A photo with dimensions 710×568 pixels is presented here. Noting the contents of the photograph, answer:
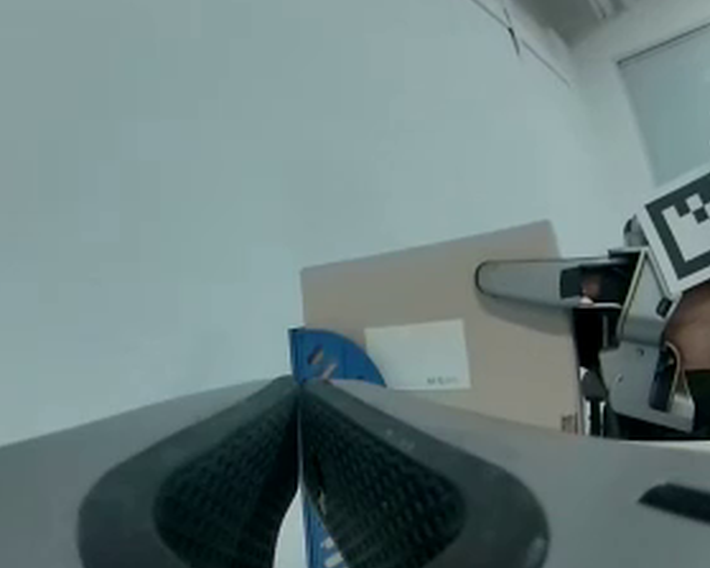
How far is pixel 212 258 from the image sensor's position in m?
0.49

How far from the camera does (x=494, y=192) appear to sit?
1.09 m

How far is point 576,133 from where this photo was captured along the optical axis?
1.93 meters

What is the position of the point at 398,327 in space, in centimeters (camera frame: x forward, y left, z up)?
(34.1, -3.7, -3.8)

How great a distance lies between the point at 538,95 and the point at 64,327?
1873 mm

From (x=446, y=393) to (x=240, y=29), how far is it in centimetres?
60.0

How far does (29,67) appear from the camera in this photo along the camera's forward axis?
1.009 ft

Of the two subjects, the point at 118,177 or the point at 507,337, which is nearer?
the point at 507,337

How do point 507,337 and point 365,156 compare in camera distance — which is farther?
point 365,156

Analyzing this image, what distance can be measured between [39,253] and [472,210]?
3.041 feet

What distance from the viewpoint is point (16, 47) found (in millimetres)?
292

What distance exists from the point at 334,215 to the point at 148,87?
0.36 metres

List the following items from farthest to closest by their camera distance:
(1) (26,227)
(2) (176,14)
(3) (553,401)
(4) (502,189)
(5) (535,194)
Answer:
(5) (535,194)
(4) (502,189)
(2) (176,14)
(1) (26,227)
(3) (553,401)

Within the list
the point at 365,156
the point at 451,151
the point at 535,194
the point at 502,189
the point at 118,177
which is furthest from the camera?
the point at 535,194

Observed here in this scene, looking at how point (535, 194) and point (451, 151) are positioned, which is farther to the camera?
point (535, 194)

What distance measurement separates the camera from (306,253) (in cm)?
60.0

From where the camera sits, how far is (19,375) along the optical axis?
323mm

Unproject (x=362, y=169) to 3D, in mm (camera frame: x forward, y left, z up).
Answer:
(703, -18, 213)

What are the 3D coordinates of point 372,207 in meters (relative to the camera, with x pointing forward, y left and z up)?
(0.715, -0.035, 0.141)

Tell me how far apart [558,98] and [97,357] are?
7.325 ft

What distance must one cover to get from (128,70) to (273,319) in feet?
1.34

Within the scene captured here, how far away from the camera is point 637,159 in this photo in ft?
7.36

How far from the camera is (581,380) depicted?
0.29 metres
